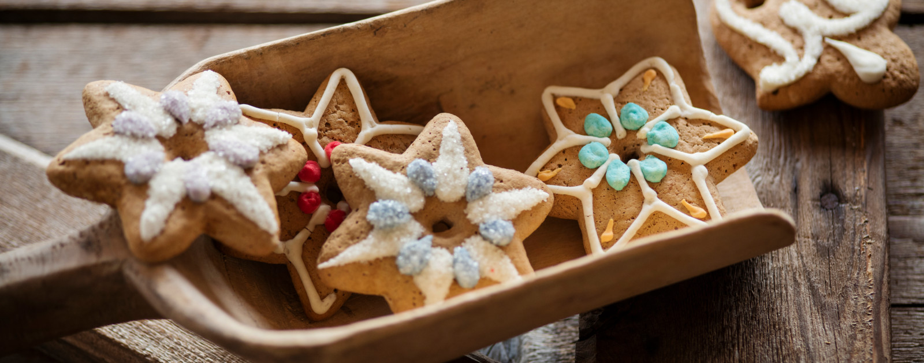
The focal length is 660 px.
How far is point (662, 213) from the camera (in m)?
0.27
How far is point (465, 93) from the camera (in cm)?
30.3
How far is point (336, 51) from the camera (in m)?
0.27
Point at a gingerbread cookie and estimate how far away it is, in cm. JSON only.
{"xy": [180, 167], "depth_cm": 22.5}
